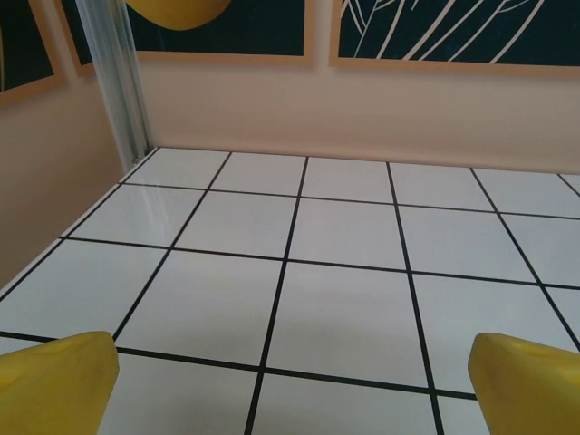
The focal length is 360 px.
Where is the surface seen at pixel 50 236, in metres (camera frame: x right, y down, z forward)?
(-0.244, 0.018, 0.364)

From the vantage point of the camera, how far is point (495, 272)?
285 mm

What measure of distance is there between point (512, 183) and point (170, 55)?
0.442 m

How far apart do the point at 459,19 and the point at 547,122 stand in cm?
17.1

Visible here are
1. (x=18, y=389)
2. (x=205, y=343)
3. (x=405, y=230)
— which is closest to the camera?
(x=18, y=389)

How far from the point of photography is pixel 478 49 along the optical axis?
0.402m

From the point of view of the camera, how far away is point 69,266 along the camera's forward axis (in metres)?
0.288

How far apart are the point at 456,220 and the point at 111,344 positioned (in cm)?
32.7

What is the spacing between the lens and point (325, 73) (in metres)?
0.442

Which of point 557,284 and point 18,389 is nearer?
point 18,389

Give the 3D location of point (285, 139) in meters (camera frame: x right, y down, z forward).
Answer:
(-0.005, -0.112, 0.498)

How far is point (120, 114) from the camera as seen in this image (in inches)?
18.59

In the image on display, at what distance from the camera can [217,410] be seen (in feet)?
0.639

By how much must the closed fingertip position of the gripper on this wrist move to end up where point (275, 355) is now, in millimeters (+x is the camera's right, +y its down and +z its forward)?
(-10, 51, 129)

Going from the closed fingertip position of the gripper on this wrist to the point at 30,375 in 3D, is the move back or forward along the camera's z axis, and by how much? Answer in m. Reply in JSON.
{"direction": "back", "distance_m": 0.025}

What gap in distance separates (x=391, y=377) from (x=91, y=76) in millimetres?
456

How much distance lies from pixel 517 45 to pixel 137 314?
0.467 meters

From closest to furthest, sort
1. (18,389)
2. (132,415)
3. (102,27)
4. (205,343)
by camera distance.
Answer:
(18,389)
(132,415)
(205,343)
(102,27)

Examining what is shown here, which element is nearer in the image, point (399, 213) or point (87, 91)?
point (399, 213)

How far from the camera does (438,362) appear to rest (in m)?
0.219

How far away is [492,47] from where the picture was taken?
1.308 feet

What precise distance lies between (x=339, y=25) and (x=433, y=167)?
200mm

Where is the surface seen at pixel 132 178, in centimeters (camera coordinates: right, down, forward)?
(-17.8, -4.6, 41.0)

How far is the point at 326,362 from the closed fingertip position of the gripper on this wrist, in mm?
138

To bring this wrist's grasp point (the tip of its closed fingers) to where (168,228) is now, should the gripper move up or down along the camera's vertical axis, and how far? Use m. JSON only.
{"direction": "up", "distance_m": 0.026}

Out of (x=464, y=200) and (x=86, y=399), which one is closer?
(x=86, y=399)

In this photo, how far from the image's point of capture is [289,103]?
1.539 ft
